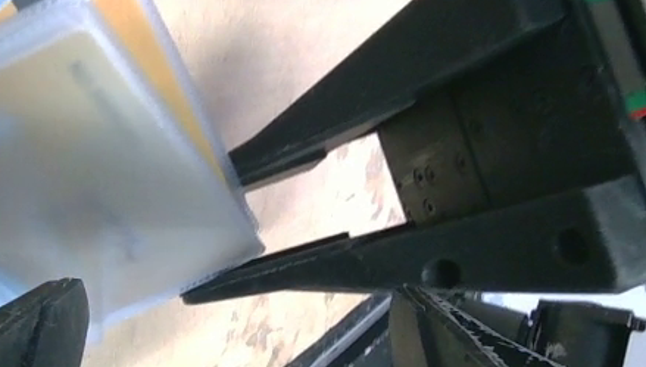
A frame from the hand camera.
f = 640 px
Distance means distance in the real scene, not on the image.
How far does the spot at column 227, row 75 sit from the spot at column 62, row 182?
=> 103mm
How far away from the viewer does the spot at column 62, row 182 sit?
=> 133mm
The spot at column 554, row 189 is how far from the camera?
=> 149mm
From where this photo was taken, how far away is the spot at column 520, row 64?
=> 149mm
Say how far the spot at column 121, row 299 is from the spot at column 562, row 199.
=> 114mm
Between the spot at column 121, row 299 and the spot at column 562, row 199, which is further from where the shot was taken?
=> the spot at column 121, row 299
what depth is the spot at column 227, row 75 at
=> 226mm
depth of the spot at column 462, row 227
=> 148mm
